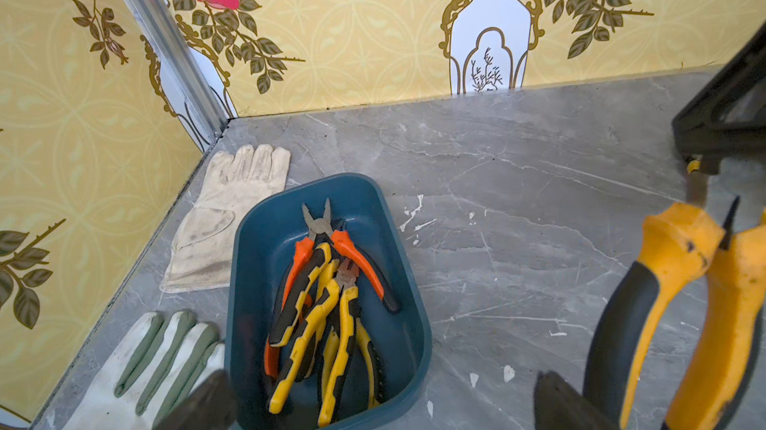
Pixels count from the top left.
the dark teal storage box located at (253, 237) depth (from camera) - 403 millimeters
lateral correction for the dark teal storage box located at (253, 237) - Left
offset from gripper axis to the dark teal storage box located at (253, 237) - Left by 143 millimeters and down by 137 millimeters
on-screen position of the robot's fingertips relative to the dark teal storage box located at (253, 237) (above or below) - Below
